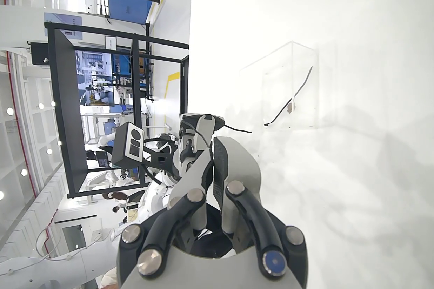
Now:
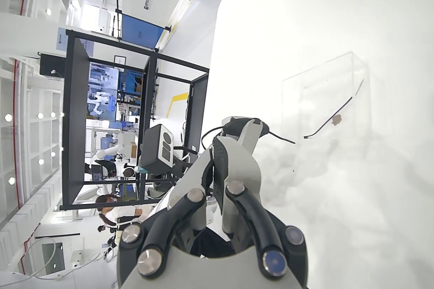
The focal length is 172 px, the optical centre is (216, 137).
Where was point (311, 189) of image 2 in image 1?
[271, 173]
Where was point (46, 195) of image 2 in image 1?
[59, 182]
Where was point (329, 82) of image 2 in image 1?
[285, 68]
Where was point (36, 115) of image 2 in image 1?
[37, 106]
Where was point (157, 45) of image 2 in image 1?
[147, 20]
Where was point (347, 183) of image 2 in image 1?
[298, 168]
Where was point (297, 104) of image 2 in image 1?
[260, 90]
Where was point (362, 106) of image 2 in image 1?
[311, 94]
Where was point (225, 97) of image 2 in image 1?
[203, 82]
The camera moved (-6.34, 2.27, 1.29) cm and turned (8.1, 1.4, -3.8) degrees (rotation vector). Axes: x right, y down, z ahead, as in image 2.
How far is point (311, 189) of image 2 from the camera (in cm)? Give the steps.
In image 1: (271, 173)
Lens distortion: small
Without the rotation = (271, 173) rotated by (-8.1, -1.4, 3.8) degrees = (265, 203)
Disparity in x = 265 - 311 = -46 px
Pixels from centre = 265 - 216 = 49 px
Depth = (focal length · move right - pixels from centre · move ahead) / disparity = (172 · (-6.34) - 49 · 1.29) / (-46) = (-1090.48 - 63.21) / (-46) = -1153.69 / (-46) = 25.1 cm
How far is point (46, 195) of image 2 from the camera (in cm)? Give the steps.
In image 1: (59, 182)
Lens distortion: too large to triangulate
Estimated depth ≈ 338.3 cm
